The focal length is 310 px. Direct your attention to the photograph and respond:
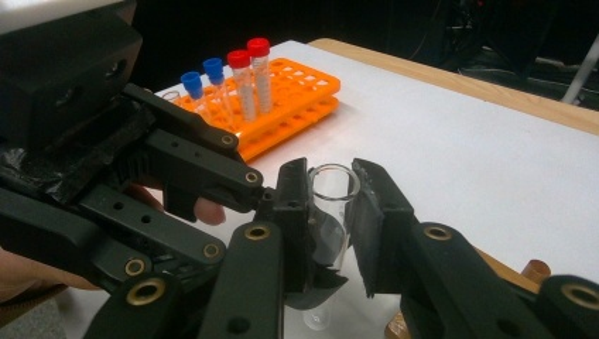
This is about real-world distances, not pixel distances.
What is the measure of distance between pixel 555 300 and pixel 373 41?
174.8 cm

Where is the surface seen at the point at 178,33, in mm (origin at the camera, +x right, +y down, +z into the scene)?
(-437, -494, 1110)

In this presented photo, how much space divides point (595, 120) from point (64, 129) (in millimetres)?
541

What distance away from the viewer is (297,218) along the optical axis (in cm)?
7.4

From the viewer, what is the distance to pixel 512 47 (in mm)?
1569

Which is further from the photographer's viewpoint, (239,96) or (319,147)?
(319,147)

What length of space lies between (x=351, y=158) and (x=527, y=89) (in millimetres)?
1738

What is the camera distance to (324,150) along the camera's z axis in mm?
356

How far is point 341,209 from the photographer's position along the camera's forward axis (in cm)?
8.2

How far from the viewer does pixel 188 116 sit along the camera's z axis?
143 mm

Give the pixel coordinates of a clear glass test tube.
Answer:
(329,212)

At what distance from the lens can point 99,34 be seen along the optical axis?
108mm

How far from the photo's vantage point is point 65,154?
0.350 feet

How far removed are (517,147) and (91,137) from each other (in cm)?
38.5

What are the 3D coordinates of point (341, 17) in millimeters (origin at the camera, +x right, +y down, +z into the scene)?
(227, -817, 1650)

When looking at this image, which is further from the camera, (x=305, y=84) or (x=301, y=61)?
(x=301, y=61)

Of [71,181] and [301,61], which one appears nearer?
[71,181]

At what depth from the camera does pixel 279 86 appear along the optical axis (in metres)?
0.38
